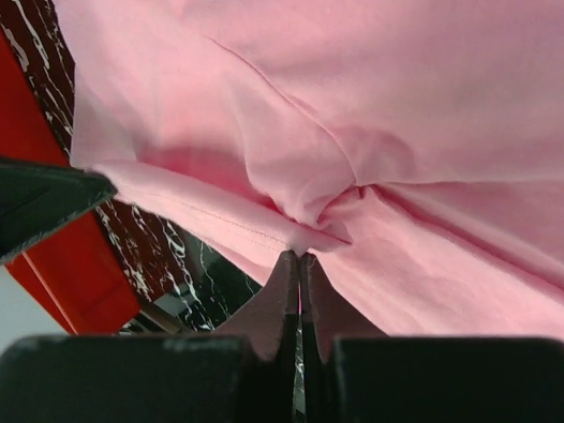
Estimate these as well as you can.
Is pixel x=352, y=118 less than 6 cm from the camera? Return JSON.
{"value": false}
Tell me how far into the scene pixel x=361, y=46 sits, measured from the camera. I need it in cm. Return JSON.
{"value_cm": 12.6}
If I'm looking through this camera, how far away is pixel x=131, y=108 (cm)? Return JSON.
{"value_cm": 24.8}
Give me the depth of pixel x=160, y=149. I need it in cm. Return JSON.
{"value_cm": 24.5}
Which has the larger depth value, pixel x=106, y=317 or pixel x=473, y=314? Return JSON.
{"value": "pixel x=106, y=317"}
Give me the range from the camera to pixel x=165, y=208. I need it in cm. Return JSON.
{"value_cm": 22.7}
